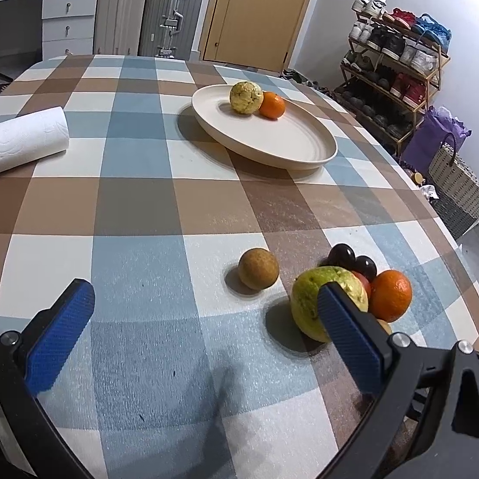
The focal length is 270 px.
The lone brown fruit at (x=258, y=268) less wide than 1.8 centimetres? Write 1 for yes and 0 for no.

0

